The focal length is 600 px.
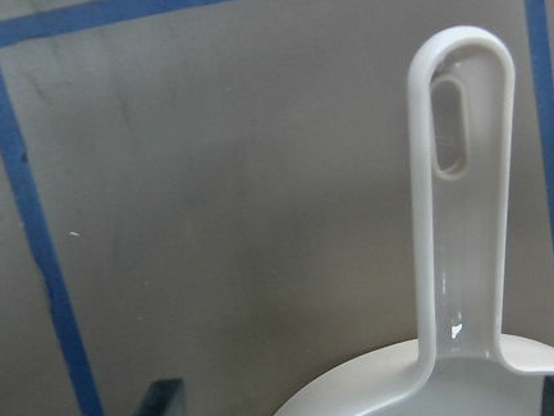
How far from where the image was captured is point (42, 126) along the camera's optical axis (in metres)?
0.263

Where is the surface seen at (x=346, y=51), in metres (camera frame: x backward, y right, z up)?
(-0.267, 0.031, 0.069)

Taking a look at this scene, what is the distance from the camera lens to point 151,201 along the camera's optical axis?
0.888 feet

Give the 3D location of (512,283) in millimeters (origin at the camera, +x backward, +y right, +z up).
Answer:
(-287, 116, -37)

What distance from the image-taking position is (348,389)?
0.264 metres

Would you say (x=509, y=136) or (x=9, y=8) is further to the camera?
(x=509, y=136)

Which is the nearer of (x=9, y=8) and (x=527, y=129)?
(x=9, y=8)

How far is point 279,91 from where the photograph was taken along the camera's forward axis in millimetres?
268

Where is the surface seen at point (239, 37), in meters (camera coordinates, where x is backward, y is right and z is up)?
(-0.263, -0.016, 0.073)

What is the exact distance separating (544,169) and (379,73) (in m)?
0.093

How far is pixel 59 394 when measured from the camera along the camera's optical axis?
280mm

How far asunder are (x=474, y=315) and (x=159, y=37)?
0.639 ft

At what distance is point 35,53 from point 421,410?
0.242 meters

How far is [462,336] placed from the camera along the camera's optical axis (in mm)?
290

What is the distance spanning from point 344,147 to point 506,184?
80 millimetres

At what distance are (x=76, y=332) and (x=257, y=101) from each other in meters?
0.133

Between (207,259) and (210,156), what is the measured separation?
4.7 centimetres

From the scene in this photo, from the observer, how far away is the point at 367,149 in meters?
0.274

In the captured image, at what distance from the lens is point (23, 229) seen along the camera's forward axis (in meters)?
0.268

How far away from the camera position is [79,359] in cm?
27.8
